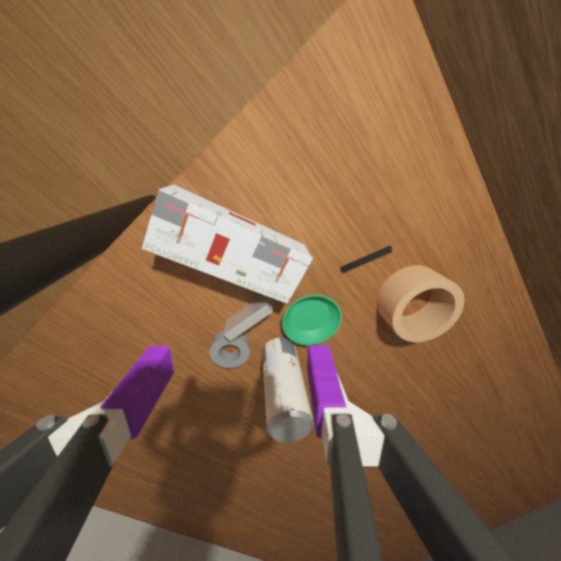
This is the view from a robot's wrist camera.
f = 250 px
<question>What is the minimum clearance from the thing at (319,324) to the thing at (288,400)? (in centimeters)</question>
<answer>about 1.1 centimetres</answer>
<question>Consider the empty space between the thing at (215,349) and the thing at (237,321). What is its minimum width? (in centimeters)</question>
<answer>about 0.6 centimetres</answer>
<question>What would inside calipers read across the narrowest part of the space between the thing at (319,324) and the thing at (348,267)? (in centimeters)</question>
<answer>about 3.9 centimetres</answer>
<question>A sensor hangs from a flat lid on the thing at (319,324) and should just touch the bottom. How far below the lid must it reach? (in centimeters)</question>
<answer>about 1.7 centimetres</answer>
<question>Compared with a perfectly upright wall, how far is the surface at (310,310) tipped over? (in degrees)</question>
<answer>about 90 deg</answer>
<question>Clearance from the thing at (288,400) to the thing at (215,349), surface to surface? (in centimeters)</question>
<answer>about 2.1 centimetres</answer>
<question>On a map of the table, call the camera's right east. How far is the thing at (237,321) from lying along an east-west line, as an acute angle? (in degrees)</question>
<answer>about 36 deg</answer>
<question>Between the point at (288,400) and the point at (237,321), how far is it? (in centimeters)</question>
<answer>about 11.9 centimetres</answer>
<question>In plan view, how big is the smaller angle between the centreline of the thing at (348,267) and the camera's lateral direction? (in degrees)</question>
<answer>about 23 deg</answer>
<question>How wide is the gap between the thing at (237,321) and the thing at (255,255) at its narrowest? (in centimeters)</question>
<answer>about 2.1 centimetres</answer>
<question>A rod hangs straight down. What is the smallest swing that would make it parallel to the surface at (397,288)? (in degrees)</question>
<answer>about 0 deg</answer>
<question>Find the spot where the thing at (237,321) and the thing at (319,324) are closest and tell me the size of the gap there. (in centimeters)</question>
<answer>about 2.1 centimetres</answer>
